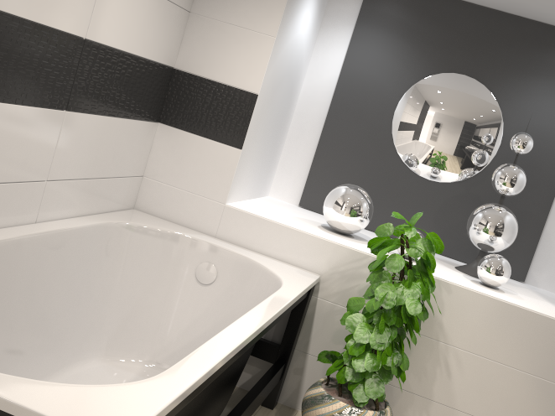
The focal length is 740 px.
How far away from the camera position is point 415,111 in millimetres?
4182

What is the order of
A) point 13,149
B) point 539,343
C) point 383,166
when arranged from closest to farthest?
point 13,149
point 539,343
point 383,166

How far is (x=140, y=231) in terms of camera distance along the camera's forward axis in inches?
136

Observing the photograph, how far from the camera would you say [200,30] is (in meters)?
3.63

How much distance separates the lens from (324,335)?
3.58 m

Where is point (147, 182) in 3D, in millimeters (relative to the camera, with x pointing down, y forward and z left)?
(-128, 3745, 648)

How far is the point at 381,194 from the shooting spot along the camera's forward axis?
4.29 metres

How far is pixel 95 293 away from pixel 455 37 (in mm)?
2389

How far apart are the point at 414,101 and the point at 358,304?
1416 millimetres

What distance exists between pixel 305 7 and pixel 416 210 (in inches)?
50.9

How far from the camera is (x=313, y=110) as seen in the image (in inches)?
172

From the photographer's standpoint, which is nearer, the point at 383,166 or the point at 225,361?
the point at 225,361

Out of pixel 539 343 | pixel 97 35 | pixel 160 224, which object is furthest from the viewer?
pixel 160 224

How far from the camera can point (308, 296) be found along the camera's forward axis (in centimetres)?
347

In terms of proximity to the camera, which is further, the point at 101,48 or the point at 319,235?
the point at 319,235

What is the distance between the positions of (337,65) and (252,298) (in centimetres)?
163

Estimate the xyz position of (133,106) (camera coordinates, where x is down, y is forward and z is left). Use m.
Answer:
(-0.46, 3.39, 0.65)

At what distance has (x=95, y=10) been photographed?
281 centimetres

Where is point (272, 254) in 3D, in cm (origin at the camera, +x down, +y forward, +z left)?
(23, 361, 2)

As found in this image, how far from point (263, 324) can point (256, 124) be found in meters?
1.47

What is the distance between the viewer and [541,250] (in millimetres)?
4124

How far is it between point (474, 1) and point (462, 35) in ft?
0.63

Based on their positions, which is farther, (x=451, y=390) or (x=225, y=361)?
(x=451, y=390)
